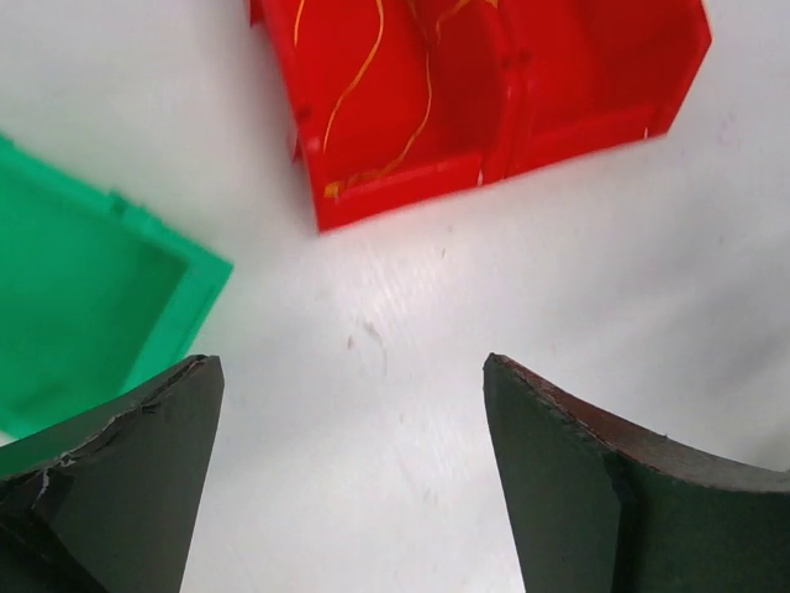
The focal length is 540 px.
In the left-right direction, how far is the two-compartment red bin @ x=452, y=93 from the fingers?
6.1cm to the right to line up with the two-compartment red bin.

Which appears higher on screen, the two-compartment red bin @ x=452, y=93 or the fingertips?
In the photo, the two-compartment red bin @ x=452, y=93 appears higher than the fingertips.

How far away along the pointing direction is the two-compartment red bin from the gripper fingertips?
23.6cm more.

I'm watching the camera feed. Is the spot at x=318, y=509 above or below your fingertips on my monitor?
In the shot, the spot at x=318, y=509 is below the fingertips.

